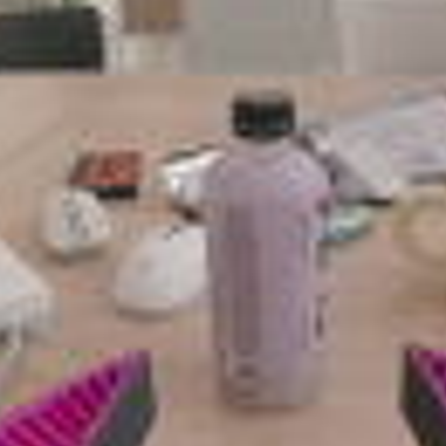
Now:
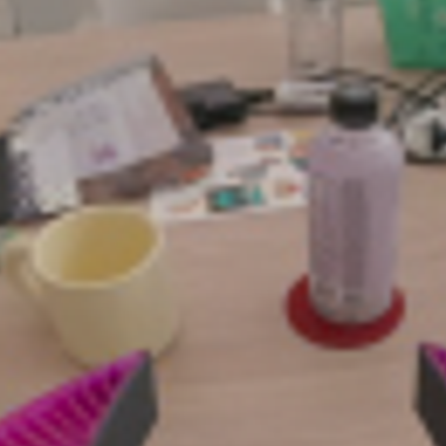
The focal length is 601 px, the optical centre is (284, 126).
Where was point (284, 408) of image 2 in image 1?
out of view
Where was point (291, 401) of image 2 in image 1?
out of view
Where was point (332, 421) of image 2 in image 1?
out of view
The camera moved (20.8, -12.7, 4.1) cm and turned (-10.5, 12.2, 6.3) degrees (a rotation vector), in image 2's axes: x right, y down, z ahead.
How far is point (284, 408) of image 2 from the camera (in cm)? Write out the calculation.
Same point in image 1: out of view, so can't triangulate
Estimated depth ≈ 36.0 cm
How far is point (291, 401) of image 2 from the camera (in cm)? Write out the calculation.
Same point in image 1: out of view, so can't triangulate
Estimated depth ≈ 36.4 cm
